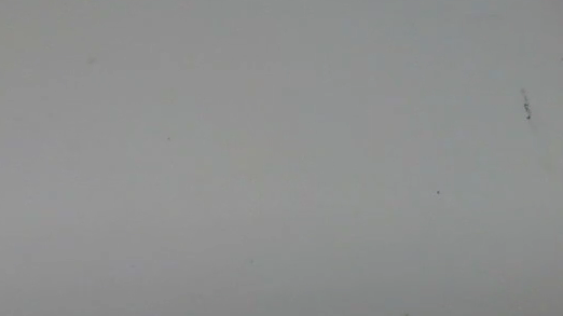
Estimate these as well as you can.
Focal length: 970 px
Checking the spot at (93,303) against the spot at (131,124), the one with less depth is the spot at (93,303).
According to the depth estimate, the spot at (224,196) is 32 cm from the camera.
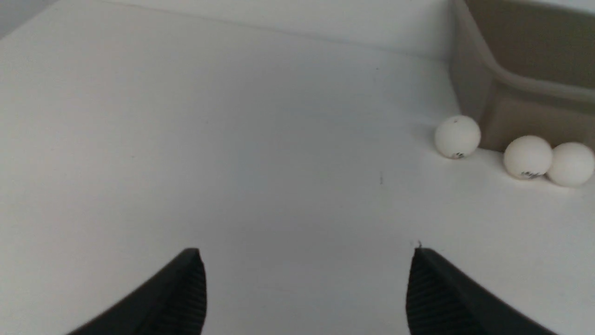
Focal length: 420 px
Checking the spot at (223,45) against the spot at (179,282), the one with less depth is the spot at (179,282).
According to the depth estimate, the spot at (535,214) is 36 cm from the camera.
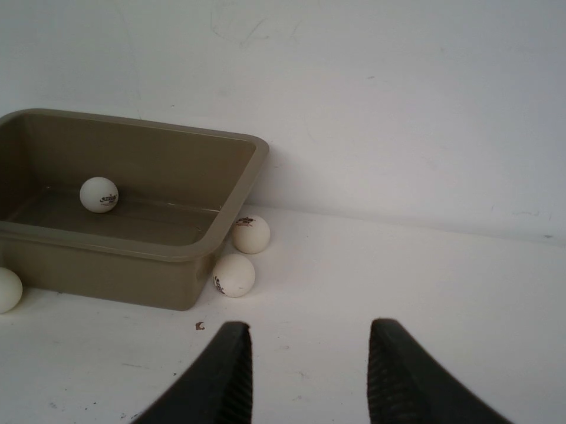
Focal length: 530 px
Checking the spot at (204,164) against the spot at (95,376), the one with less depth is the spot at (95,376).
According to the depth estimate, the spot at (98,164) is 64 cm from the camera.
